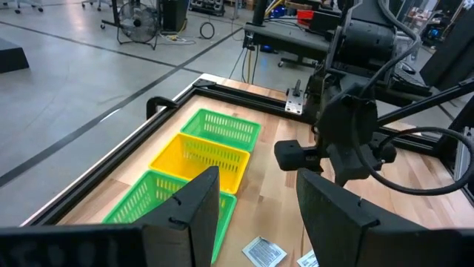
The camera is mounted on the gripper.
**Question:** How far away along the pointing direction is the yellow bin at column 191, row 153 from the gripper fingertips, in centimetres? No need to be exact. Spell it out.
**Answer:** thirty-six centimetres

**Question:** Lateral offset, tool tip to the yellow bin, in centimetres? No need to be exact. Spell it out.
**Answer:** left: eleven centimetres

